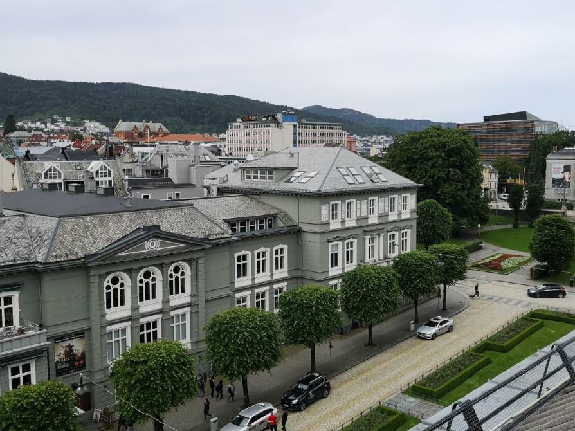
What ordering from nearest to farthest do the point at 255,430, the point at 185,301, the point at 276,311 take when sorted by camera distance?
the point at 255,430 < the point at 185,301 < the point at 276,311

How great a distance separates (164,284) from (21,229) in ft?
30.7

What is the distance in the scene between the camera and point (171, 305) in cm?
3815

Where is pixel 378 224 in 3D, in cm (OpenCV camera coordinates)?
(875, 90, 5299)

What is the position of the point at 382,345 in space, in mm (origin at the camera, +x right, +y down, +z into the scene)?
(7685, 10460, 44888)

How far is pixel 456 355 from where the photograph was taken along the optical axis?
137ft

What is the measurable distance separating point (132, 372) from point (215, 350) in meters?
5.37

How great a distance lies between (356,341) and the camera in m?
45.9

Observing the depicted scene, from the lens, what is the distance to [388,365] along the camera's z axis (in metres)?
40.8

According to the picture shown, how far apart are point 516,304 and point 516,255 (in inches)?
844

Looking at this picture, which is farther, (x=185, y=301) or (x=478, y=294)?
(x=478, y=294)

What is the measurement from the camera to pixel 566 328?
46.4m

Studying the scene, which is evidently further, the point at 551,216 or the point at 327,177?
the point at 551,216

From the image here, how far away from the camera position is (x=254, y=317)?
34301mm

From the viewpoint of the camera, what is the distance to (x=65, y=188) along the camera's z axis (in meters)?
80.8

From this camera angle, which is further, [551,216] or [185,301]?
[551,216]

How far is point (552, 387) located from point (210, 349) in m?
25.6

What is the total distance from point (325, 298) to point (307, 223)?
10.8 m

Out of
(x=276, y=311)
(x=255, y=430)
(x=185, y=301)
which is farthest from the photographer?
(x=276, y=311)

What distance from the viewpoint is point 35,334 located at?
3121 centimetres

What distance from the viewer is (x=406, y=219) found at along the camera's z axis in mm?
56514

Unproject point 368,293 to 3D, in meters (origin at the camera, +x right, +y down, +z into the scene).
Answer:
(6.16, 5.89, 41.86)

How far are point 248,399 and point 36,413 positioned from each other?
13.3 meters
